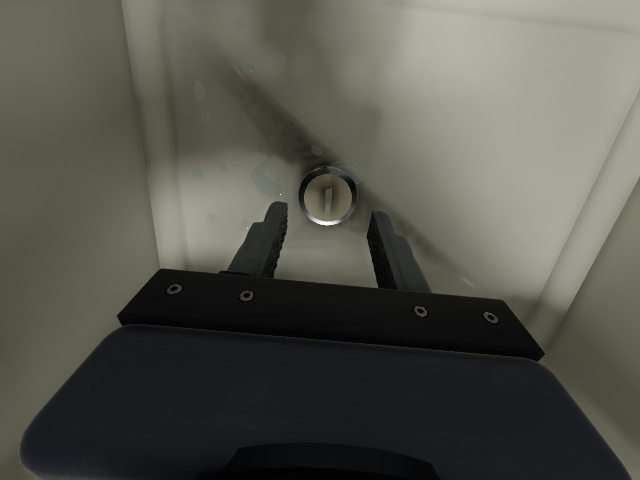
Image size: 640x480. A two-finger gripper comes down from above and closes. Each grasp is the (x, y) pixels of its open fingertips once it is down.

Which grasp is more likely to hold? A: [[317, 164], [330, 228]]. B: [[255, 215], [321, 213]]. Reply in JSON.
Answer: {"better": "A", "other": "finger_hits_object"}

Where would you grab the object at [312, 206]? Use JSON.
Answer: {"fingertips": [[293, 199], [361, 194]]}

